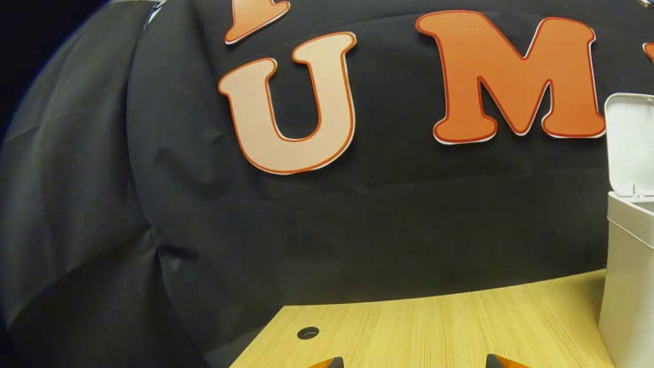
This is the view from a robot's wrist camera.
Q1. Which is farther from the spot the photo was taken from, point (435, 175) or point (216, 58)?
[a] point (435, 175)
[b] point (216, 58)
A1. b

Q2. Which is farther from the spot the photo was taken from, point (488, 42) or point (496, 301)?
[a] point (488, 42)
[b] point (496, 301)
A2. b

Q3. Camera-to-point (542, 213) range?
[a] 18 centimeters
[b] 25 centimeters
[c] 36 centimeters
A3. b

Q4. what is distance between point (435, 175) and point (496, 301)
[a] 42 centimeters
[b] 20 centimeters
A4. b

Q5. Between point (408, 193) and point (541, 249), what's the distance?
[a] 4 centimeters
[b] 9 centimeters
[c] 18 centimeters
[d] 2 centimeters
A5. c

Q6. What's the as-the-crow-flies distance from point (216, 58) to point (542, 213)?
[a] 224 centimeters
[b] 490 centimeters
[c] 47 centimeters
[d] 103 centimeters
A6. c

